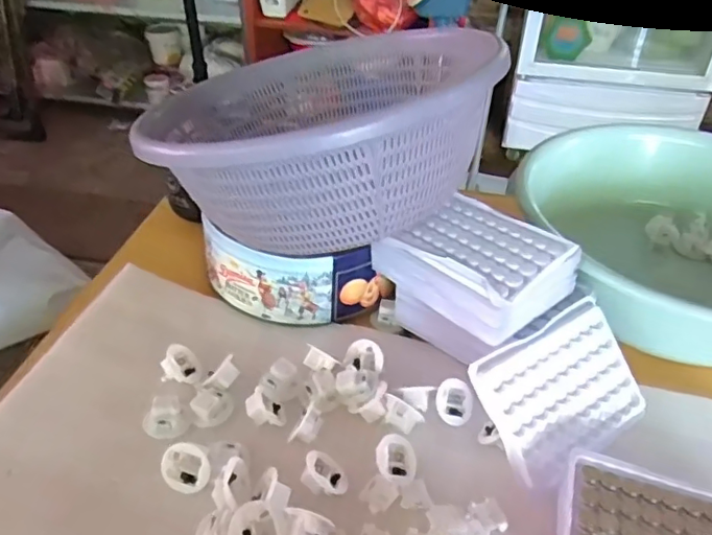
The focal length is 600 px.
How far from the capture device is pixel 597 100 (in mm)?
1981

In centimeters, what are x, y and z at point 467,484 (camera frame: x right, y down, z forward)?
(7.4, 14.4, 39.8)

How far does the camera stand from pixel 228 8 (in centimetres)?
212.6

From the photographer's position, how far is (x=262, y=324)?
0.508 metres

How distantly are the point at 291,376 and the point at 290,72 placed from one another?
1.035 ft

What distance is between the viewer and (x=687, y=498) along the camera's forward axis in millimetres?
355

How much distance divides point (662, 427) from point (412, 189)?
0.256 metres

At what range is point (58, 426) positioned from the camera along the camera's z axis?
1.313 ft

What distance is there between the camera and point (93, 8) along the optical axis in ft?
7.070

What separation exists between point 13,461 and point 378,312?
291mm

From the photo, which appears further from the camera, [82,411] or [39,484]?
[82,411]

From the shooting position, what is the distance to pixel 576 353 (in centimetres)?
43.0

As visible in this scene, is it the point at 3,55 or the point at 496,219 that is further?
the point at 3,55

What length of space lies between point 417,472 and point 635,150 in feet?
1.261

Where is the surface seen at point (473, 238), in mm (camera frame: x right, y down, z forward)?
(90, -22, 457)

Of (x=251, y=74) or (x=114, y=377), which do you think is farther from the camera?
(x=251, y=74)

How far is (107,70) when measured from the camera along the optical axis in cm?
217.7

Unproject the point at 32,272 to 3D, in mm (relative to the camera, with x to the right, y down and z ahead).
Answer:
(-805, 12, 1496)

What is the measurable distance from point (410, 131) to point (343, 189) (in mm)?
57

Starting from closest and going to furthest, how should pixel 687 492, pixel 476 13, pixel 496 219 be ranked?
pixel 687 492
pixel 496 219
pixel 476 13

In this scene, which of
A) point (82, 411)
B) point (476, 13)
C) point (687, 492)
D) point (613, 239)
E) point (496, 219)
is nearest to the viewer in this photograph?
point (687, 492)

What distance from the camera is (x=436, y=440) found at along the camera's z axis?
0.421 metres

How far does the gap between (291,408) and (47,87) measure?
85.23 inches
